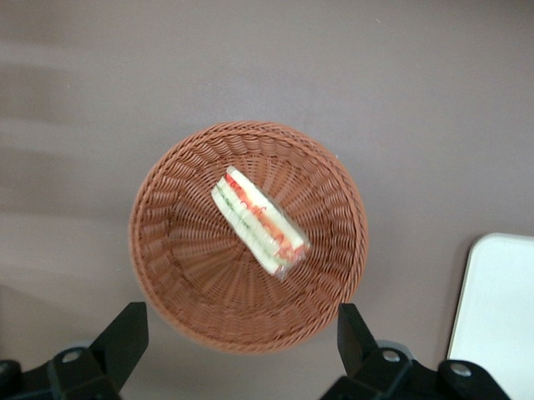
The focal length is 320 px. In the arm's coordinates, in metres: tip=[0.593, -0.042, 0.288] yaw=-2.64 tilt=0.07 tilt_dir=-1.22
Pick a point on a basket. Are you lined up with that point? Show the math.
Basket: at (198, 274)
Where the gripper would land: (255, 238)
Offset right in the picture ≈ -0.081 m
Offset up in the picture ≈ -0.072 m
Picture right, in the arm's axes = (cos(yaw), sin(yaw)) = (cos(-2.64), sin(-2.64)) = (-0.877, -0.481)
Picture up, in the arm's axes = (-sin(yaw), cos(yaw)) = (0.481, -0.877)
Move = offset right × picture right + offset up × picture up = -0.081 × (-0.877, -0.481) + (-0.072) × (0.481, -0.877) = (0.036, 0.102) m
New position = tip + move = (0.593, -0.042) + (0.036, 0.102) = (0.629, 0.060) m
Length of the move = √(0.036² + 0.102²) = 0.108 m
Lined up (within 0.02 m)? 0.108 ≥ 0.02, so no
